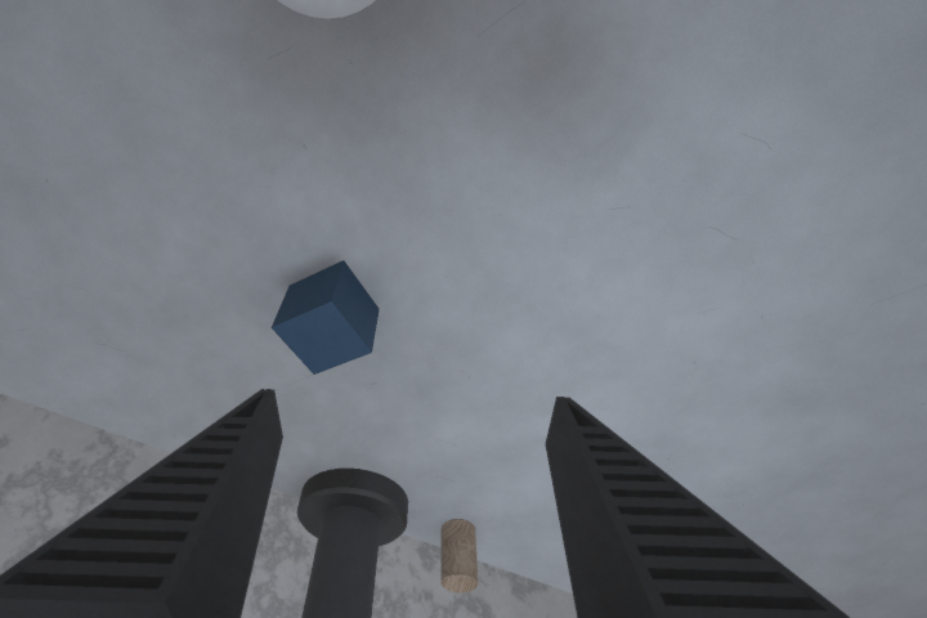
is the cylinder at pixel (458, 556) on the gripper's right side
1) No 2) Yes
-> 2) Yes
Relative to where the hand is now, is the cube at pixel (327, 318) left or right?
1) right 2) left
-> 2) left
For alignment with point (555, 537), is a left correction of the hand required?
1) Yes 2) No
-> 2) No
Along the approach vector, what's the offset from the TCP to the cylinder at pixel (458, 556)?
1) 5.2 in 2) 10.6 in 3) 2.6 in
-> 1) 5.2 in
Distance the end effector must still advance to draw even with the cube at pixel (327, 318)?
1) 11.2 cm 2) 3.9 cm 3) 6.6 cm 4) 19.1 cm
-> 1) 11.2 cm
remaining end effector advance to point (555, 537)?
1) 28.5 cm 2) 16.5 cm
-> 2) 16.5 cm
